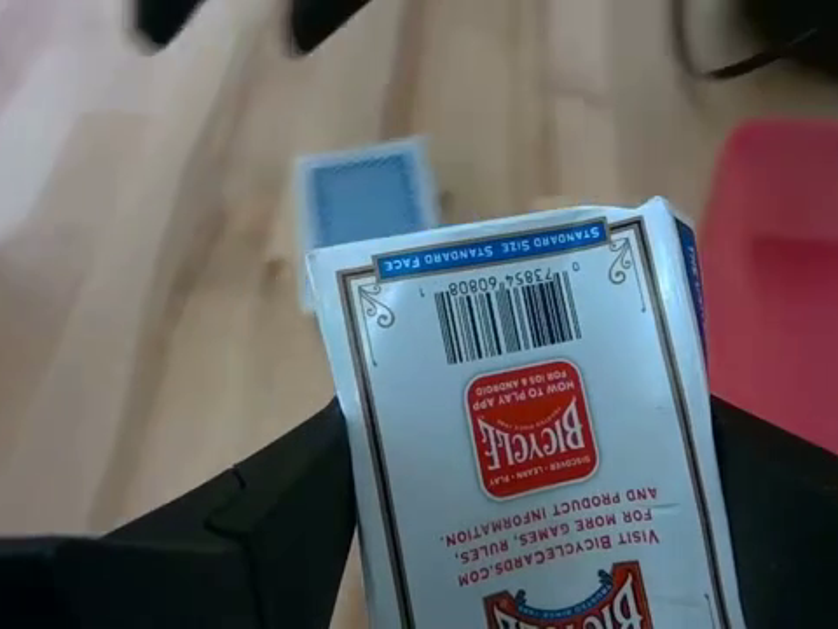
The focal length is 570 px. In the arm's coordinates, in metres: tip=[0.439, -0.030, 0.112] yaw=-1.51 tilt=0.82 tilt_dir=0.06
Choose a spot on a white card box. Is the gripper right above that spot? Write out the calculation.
White card box: pixel (524, 435)
Where the gripper would land: (530, 417)
Offset right in the picture ≈ -0.002 m
Offset up in the picture ≈ -0.008 m
Picture right, in the arm's axes = (cos(yaw), sin(yaw)) = (cos(-1.51), sin(-1.51)) = (0.061, -0.998)
Picture up, in the arm's axes = (-sin(yaw), cos(yaw)) = (0.998, 0.061)
Move = offset right · picture right + offset up · picture up = -0.002 · (0.061, -0.998) + (-0.008) · (0.998, 0.061) = (-0.008, 0.002) m
New position = tip + move = (0.439, -0.030) + (-0.008, 0.002) = (0.431, -0.028) m
Distance to move = √((-0.008)² + 0.002²) = 0.008 m
Lined up (within 0.02 m)? 0.008 < 0.02, so yes
